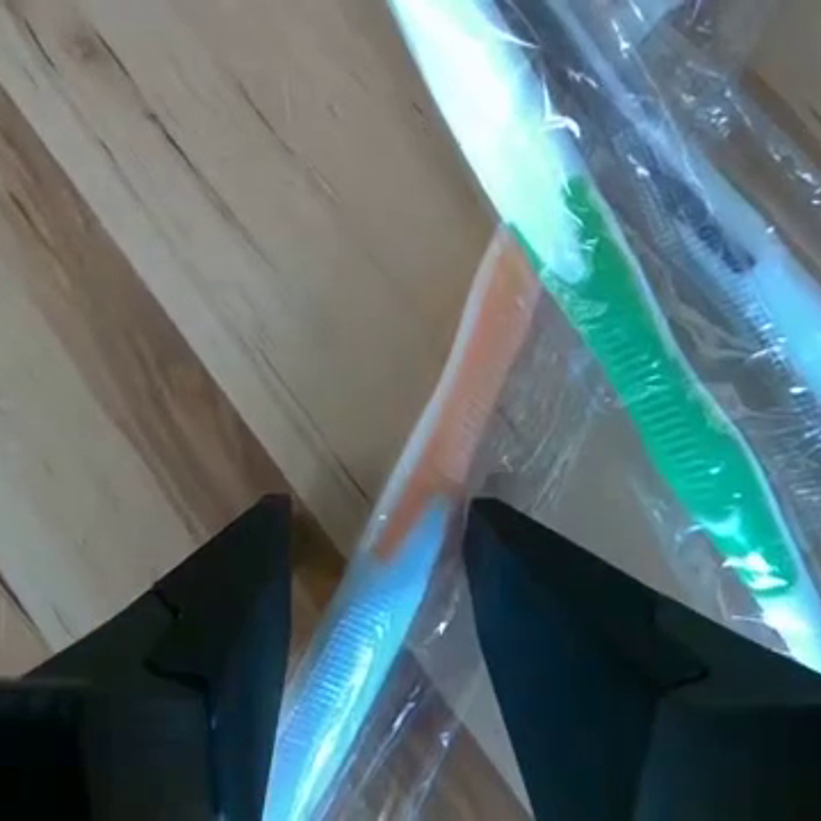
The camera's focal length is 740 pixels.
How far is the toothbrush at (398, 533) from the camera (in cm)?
10.7
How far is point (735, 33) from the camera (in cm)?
11.5
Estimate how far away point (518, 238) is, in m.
0.107
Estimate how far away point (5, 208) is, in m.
0.121
